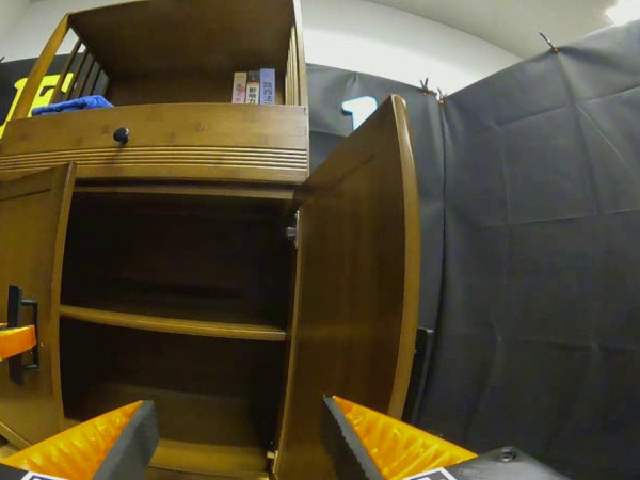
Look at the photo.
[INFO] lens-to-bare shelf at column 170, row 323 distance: 45.5cm
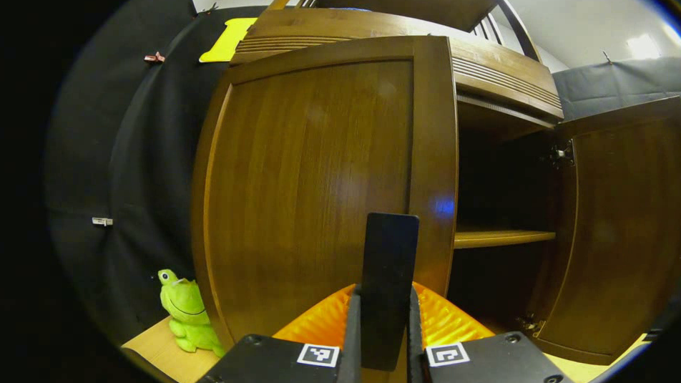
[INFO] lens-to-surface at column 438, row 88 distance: 15.8cm
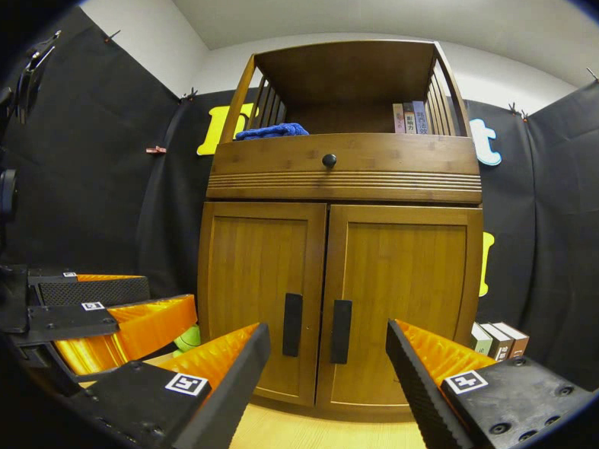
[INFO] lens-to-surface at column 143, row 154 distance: 96.7cm
